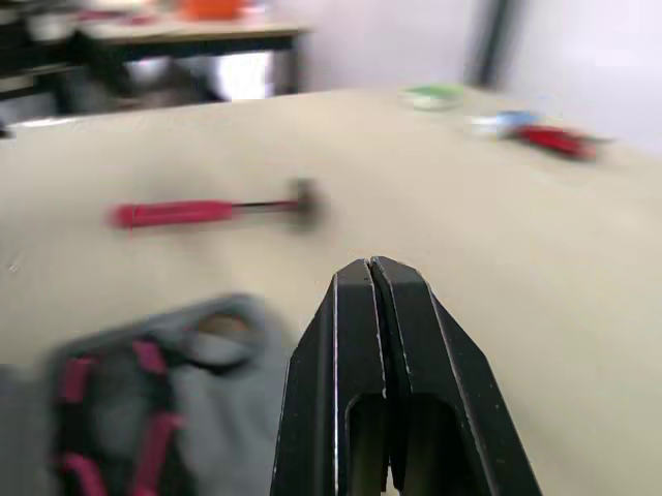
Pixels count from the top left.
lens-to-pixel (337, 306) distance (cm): 7.2
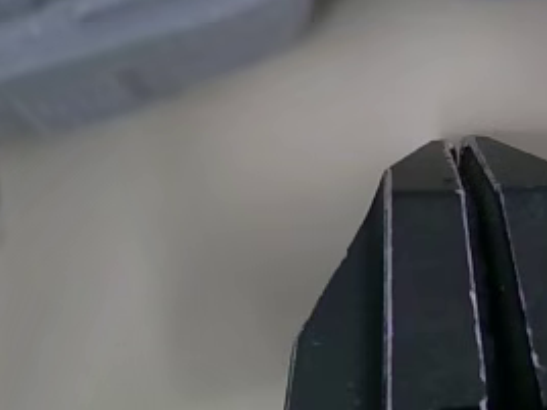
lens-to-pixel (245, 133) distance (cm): 10.5
